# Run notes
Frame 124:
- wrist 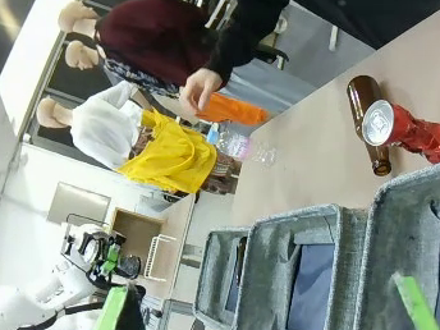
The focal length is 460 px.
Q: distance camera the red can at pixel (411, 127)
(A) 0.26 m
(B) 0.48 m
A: (B) 0.48 m
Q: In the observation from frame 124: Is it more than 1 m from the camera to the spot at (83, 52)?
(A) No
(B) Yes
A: (B) Yes
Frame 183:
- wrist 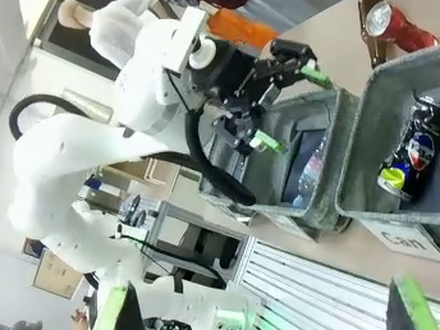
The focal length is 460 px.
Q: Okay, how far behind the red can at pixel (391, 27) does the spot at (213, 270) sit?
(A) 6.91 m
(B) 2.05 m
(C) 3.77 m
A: (B) 2.05 m
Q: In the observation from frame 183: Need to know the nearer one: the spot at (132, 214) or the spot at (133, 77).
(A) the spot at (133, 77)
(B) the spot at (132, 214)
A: (A) the spot at (133, 77)
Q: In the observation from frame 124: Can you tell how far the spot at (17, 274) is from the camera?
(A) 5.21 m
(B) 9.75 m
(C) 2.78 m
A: (A) 5.21 m
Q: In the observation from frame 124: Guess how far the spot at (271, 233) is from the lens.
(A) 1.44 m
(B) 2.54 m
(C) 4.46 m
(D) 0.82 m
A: (D) 0.82 m
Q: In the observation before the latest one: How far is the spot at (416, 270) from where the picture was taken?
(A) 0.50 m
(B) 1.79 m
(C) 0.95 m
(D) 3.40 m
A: (A) 0.50 m
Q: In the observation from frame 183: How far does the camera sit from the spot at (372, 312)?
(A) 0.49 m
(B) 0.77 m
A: (B) 0.77 m
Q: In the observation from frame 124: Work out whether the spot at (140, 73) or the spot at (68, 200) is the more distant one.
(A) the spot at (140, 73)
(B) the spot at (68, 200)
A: (B) the spot at (68, 200)
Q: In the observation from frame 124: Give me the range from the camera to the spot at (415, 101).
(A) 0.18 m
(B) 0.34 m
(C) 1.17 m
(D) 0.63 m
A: (D) 0.63 m
